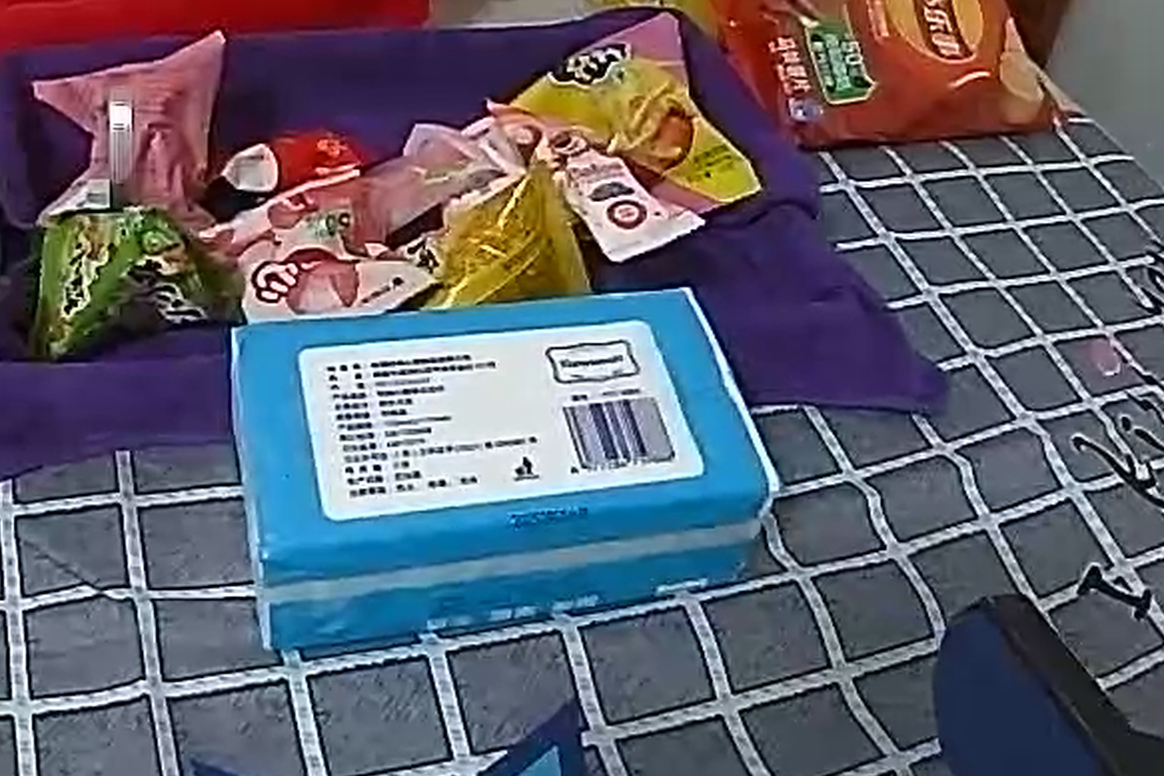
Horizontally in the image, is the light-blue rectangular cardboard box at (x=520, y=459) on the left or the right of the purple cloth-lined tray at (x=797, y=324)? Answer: Left.
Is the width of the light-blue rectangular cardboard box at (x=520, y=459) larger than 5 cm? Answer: Yes.
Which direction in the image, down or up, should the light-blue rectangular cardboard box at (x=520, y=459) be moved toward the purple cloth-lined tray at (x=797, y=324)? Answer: Up.
